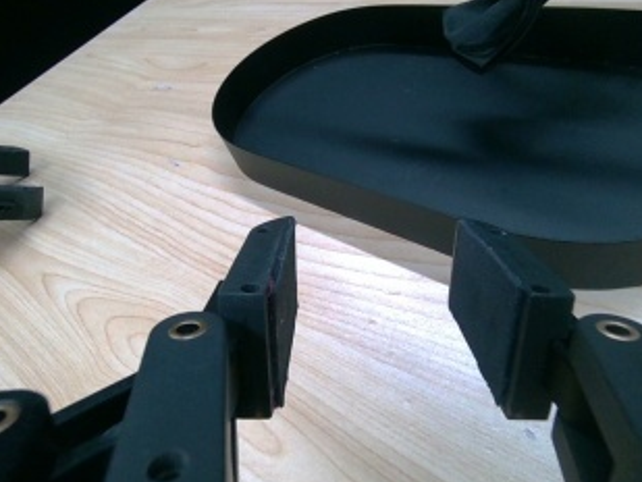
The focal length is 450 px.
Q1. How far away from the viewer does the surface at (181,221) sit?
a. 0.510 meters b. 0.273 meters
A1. b

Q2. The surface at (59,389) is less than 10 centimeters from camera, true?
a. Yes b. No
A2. b

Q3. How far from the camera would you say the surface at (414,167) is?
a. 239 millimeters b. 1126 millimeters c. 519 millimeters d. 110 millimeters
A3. a

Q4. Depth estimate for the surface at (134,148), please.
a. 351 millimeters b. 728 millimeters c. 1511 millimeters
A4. a

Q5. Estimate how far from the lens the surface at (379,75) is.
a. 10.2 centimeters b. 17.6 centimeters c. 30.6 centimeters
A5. c

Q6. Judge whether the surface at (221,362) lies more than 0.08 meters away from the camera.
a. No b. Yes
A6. a

